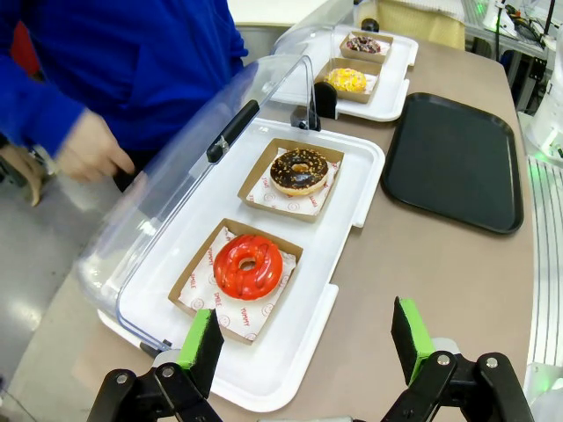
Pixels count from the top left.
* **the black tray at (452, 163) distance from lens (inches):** 20.9
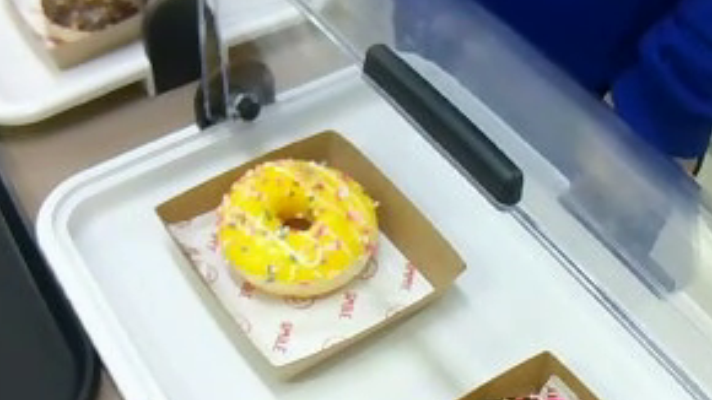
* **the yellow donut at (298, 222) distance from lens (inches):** 20.6
